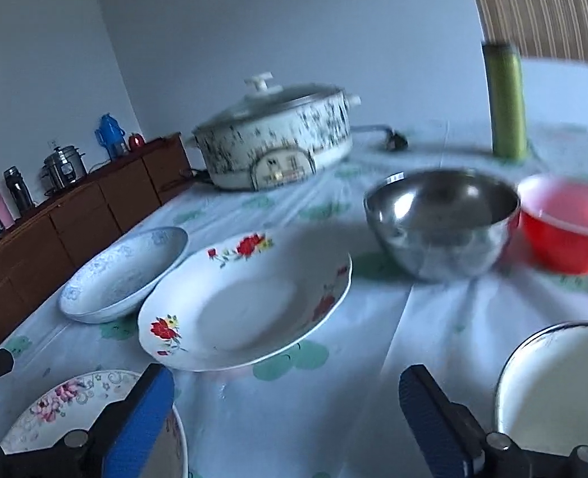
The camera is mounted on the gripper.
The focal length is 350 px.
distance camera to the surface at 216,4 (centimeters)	181.7
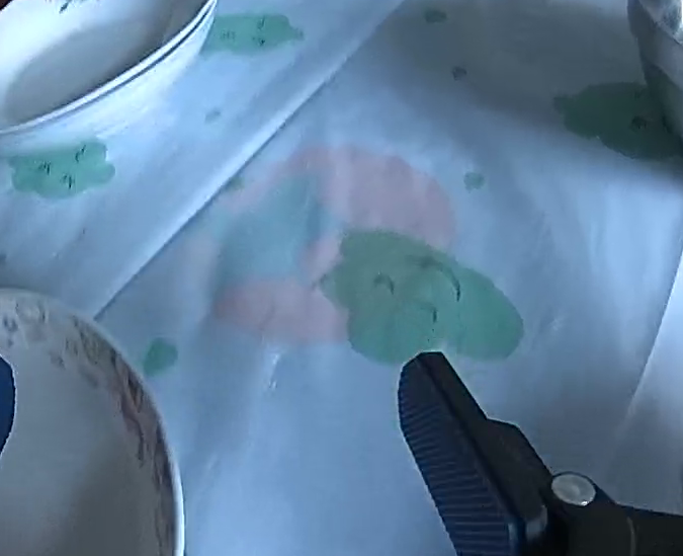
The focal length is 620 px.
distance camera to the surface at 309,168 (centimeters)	23.9
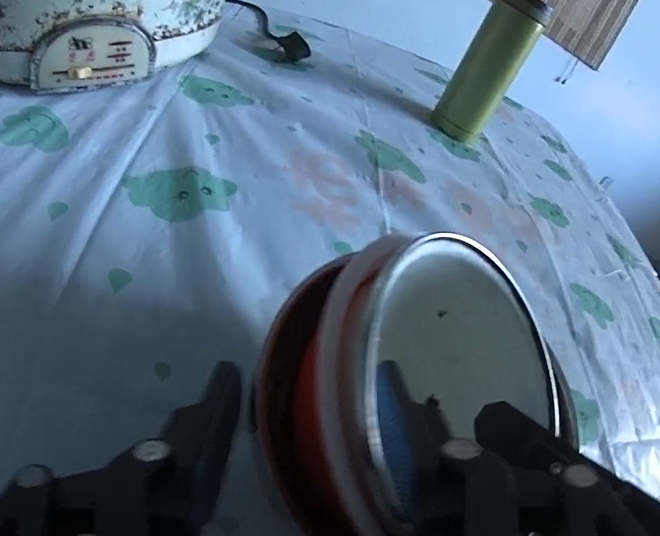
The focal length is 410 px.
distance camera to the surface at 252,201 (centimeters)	23.5
